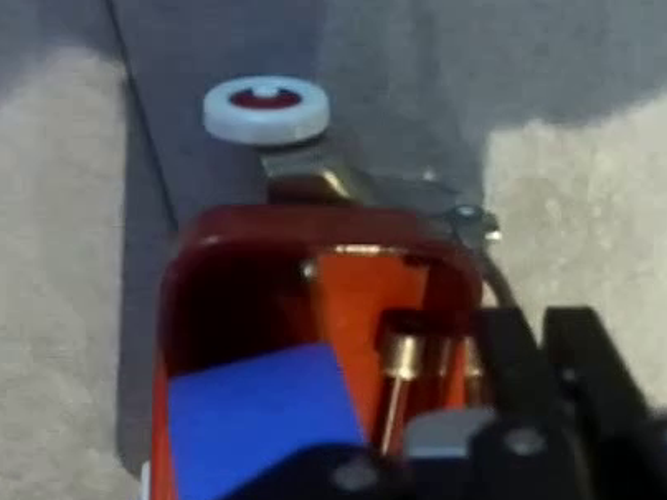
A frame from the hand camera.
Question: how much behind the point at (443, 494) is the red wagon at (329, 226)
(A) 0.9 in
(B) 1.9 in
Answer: (B) 1.9 in

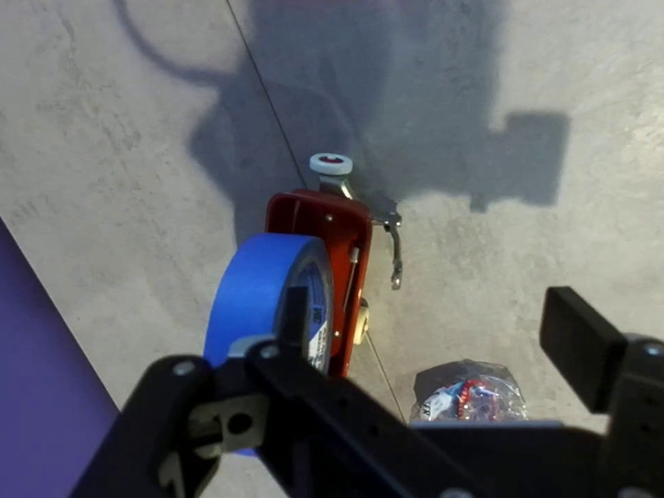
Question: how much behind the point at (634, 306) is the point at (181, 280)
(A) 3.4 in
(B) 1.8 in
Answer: (A) 3.4 in

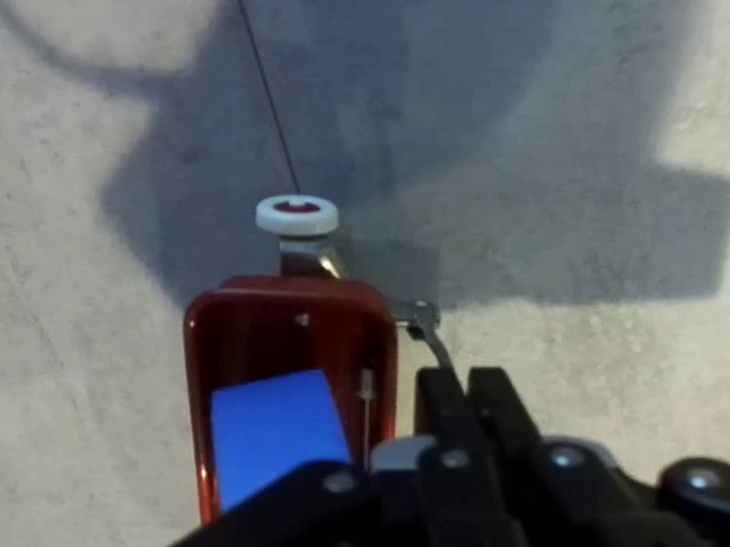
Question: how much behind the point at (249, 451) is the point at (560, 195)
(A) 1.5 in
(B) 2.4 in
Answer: (B) 2.4 in

